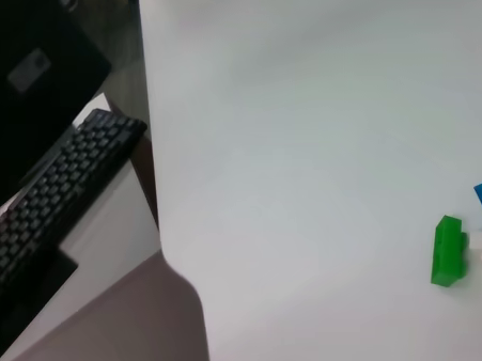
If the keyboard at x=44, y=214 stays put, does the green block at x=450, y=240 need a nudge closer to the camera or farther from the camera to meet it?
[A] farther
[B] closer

[A] farther

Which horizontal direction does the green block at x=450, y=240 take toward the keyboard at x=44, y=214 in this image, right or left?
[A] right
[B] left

[B] left

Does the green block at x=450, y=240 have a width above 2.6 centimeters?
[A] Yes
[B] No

[B] No

